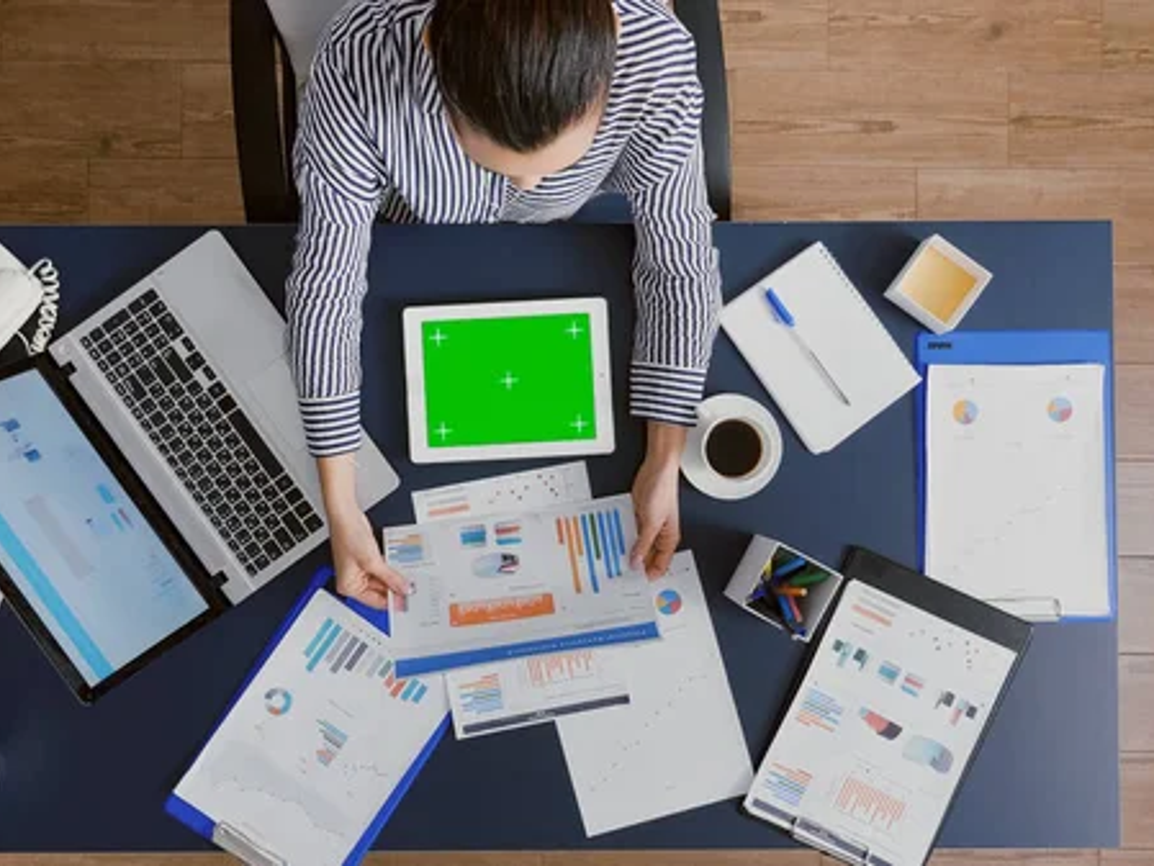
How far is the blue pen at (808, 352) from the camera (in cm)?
128.3
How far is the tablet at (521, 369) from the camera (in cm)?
126.8
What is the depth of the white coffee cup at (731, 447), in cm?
126.4
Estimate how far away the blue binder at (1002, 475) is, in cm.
128.1
